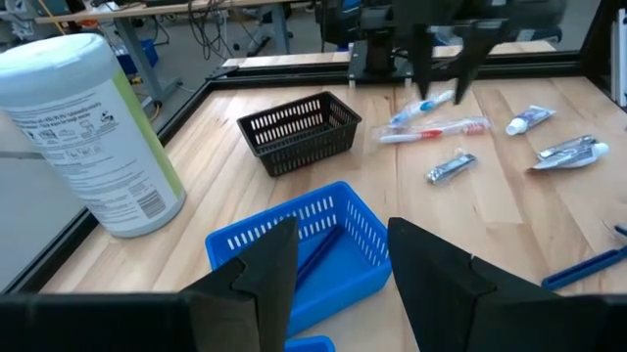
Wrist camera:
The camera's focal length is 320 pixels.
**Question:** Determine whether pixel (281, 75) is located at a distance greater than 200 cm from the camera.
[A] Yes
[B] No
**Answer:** B

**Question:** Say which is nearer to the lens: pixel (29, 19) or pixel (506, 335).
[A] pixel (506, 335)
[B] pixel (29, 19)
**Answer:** A

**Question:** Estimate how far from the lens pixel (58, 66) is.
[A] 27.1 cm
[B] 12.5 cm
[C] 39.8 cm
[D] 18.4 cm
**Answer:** A

